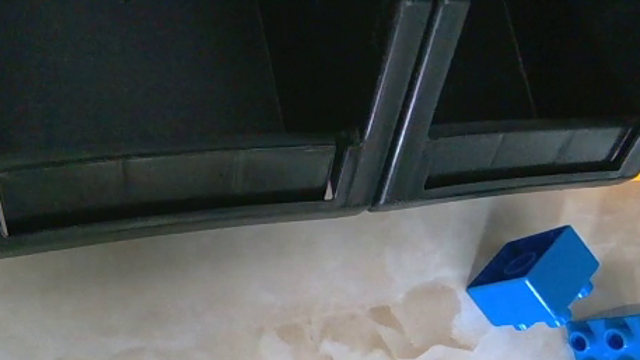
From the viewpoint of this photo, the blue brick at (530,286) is 0.186 m away.
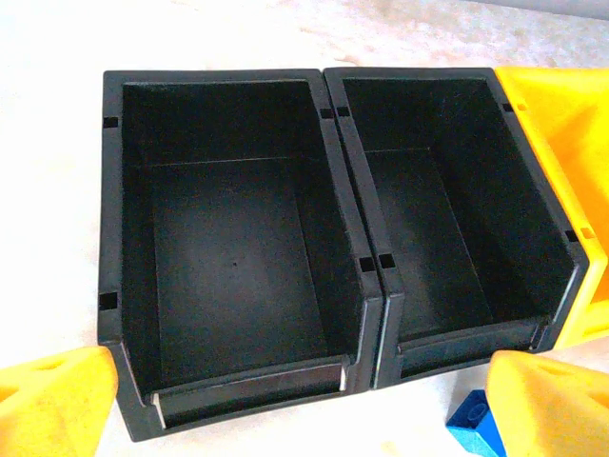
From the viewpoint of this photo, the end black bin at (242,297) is 0.237 m away.
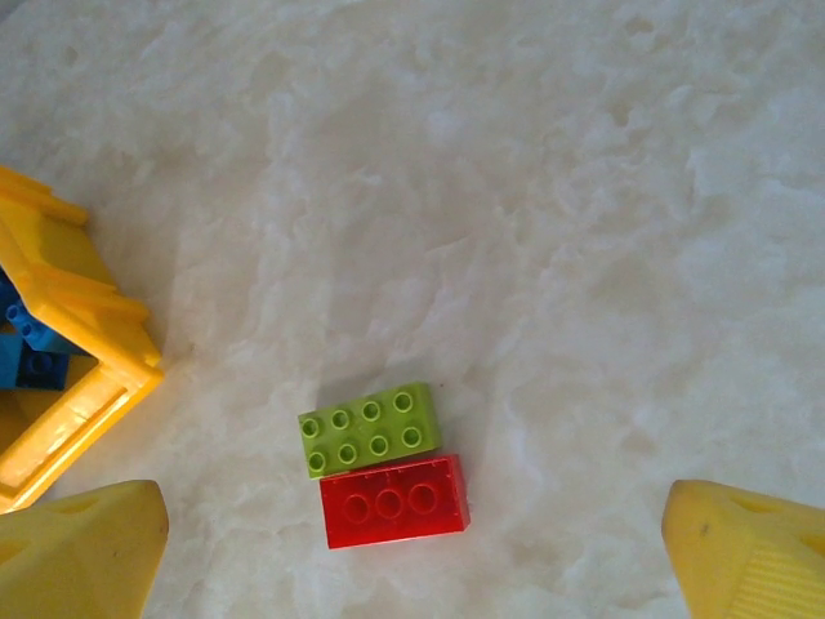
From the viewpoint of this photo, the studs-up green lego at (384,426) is 0.235 m away.
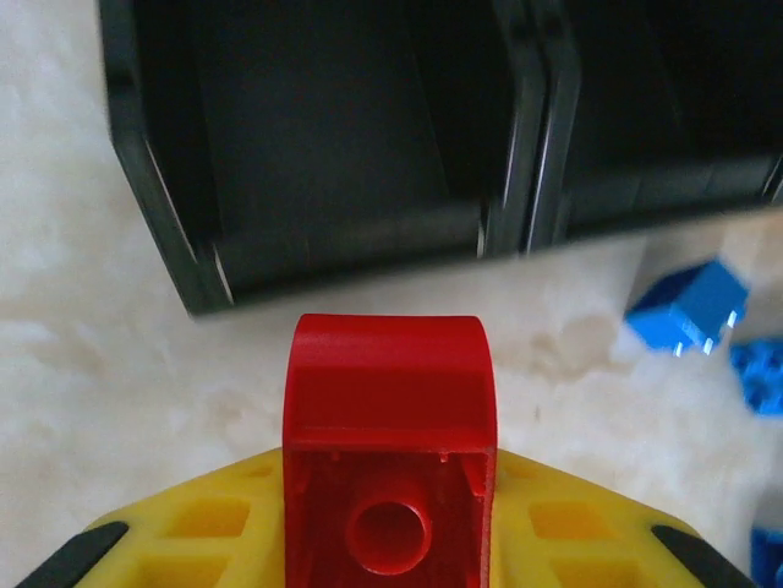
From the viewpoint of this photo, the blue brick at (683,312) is 0.180 m away.
